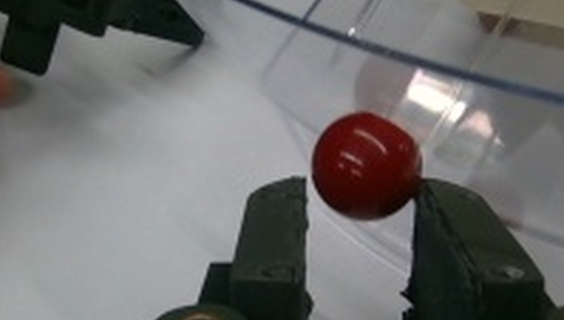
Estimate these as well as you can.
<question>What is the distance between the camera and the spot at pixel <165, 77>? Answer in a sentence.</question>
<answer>It's about 10.4 inches away.</answer>
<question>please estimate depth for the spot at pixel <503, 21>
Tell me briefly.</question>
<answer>Looks like 9.7 inches.</answer>
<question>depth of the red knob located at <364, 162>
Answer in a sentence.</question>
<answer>The red knob located at <364, 162> sits about 3.9 inches away.</answer>
